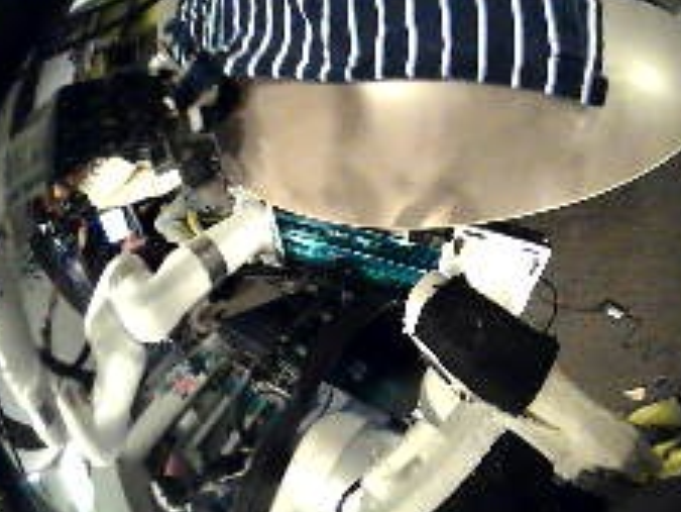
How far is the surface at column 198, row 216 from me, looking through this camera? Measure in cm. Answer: Approx. 143.4 cm
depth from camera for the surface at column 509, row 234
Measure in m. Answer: Approx. 0.237 m
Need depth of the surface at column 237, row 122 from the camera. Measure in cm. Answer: Approx. 30.3 cm
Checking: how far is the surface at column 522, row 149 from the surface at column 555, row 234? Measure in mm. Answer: Approx. 912 mm
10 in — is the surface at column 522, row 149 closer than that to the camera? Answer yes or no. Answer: Yes
